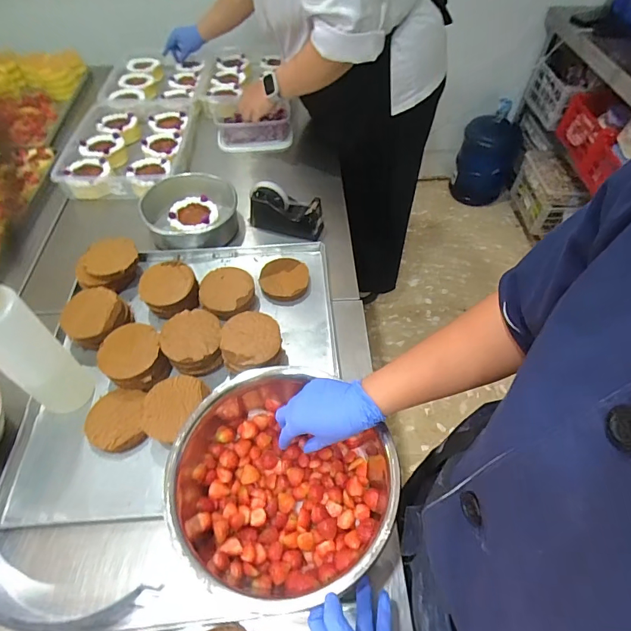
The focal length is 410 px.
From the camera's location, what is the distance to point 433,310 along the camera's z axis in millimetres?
1642

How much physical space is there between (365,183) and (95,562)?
42.16 inches

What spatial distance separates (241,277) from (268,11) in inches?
23.23

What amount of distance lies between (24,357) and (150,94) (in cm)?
98.8

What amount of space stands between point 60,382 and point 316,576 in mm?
454

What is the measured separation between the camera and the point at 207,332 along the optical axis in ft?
2.195

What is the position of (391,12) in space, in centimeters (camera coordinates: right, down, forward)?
(15.4, -61.6, 82.5)

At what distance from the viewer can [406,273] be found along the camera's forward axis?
175.2cm

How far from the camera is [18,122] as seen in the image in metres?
1.119

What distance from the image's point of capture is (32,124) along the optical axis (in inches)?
43.97

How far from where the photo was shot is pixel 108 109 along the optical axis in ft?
3.643

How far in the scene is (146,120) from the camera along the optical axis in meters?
1.105

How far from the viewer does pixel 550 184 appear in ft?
5.328

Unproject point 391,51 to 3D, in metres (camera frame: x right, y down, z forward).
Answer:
(0.159, -0.549, 0.843)

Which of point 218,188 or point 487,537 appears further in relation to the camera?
point 218,188

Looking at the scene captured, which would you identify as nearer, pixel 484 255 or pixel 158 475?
pixel 158 475

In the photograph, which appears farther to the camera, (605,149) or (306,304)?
(605,149)

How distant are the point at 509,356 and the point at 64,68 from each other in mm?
1526

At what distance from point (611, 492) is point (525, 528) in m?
0.052

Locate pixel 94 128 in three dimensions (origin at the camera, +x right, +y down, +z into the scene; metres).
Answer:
(-0.610, -0.515, 1.119)

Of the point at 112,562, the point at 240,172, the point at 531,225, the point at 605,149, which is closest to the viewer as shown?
the point at 112,562

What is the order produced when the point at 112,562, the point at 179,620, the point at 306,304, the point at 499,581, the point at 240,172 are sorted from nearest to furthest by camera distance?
the point at 499,581, the point at 179,620, the point at 112,562, the point at 306,304, the point at 240,172

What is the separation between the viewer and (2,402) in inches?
24.19
